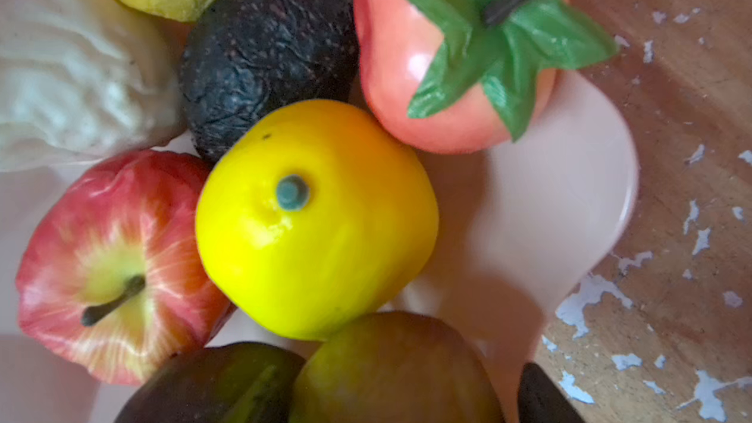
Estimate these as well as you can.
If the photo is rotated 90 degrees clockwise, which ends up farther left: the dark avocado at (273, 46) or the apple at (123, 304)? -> the apple
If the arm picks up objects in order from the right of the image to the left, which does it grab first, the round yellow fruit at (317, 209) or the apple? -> the round yellow fruit
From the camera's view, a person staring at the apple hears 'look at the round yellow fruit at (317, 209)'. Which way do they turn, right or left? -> right
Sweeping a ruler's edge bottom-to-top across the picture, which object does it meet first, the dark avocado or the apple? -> the apple
